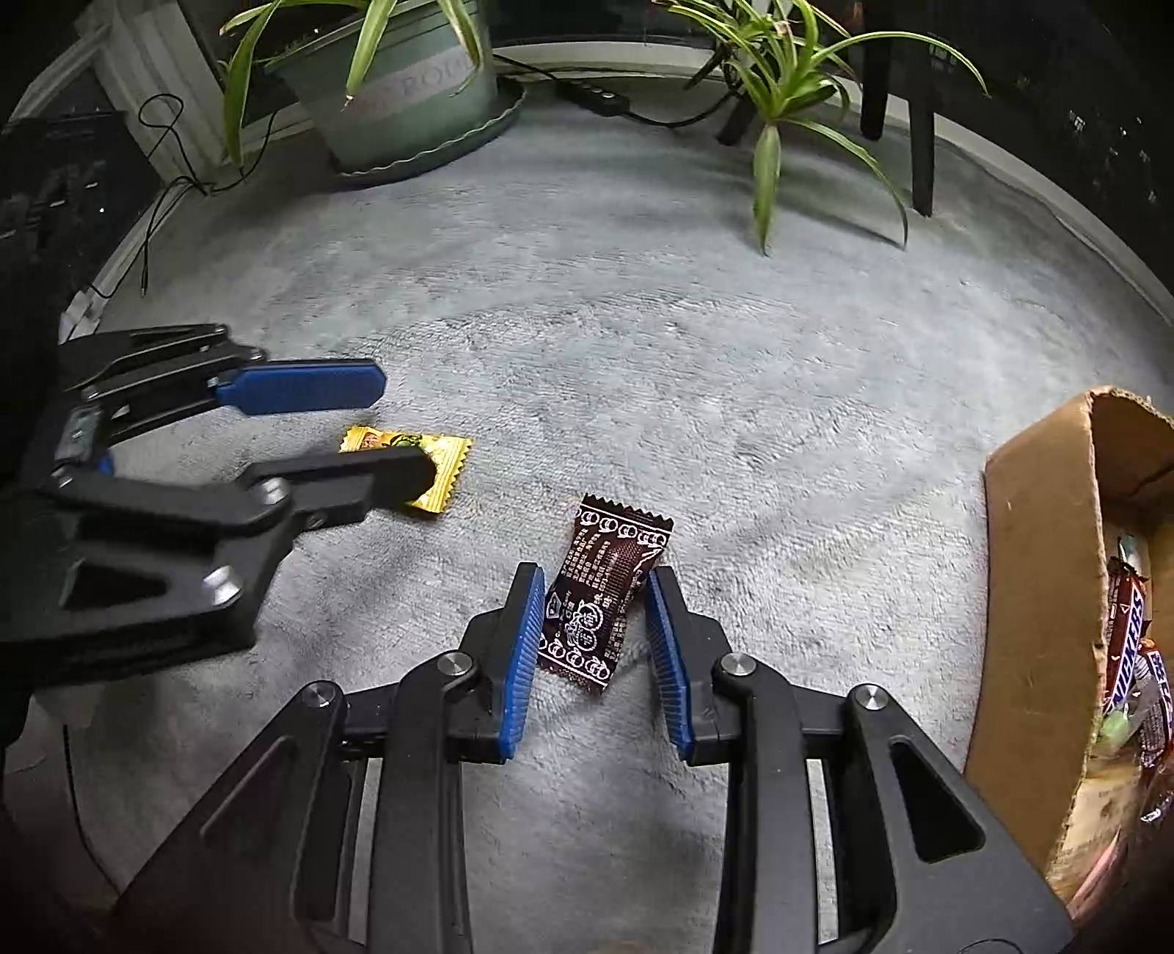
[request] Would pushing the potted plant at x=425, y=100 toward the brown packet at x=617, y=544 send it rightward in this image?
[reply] Yes
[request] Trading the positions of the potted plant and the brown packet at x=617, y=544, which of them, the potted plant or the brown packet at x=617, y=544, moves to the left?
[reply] The brown packet
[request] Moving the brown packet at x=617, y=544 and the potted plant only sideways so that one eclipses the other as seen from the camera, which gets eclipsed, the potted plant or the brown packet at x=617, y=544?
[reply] The potted plant
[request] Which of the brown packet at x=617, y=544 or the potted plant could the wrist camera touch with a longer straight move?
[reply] The potted plant
